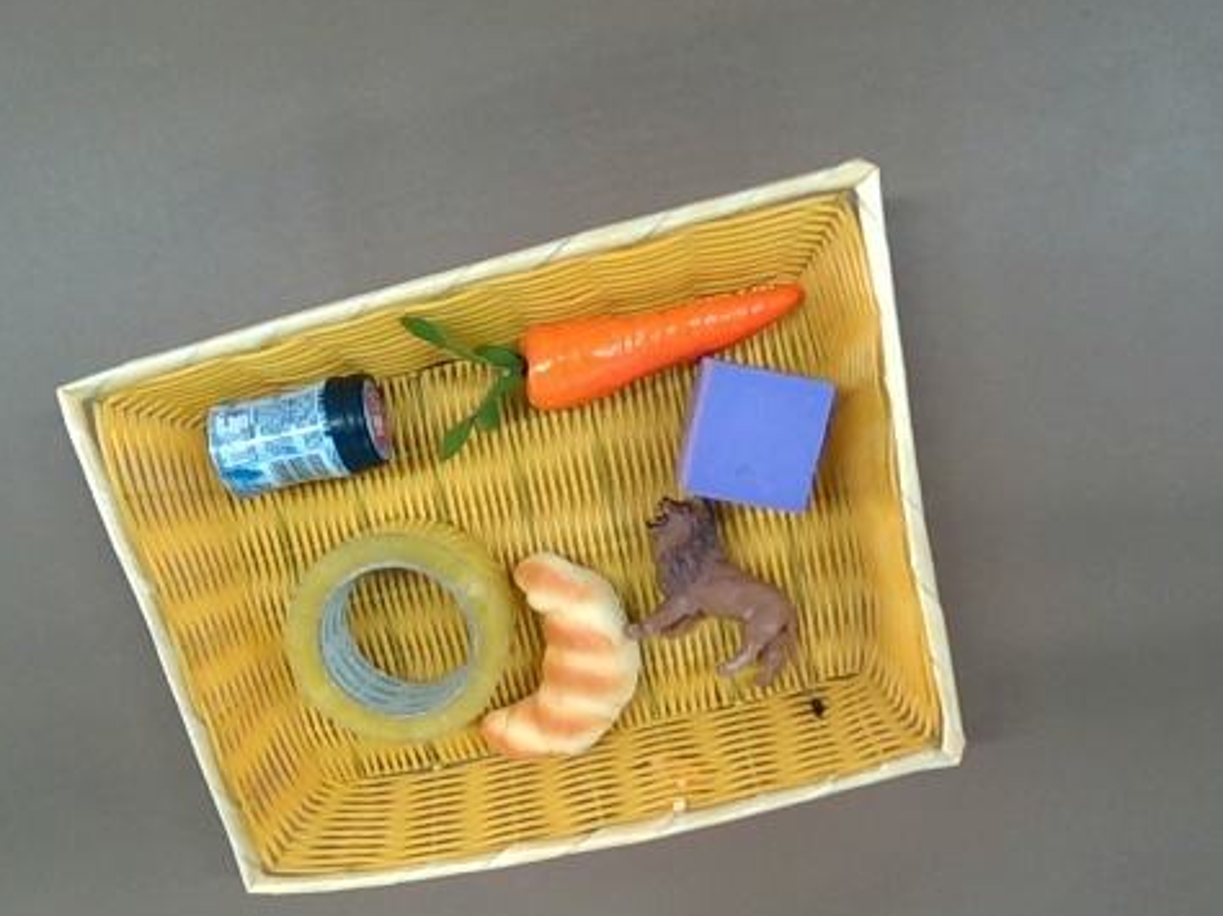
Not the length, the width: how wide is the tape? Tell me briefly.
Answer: Just about 4.5 inches.
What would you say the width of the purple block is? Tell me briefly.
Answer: Approximately 2.4 inches.
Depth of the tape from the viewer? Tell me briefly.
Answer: 20.5 inches or so.
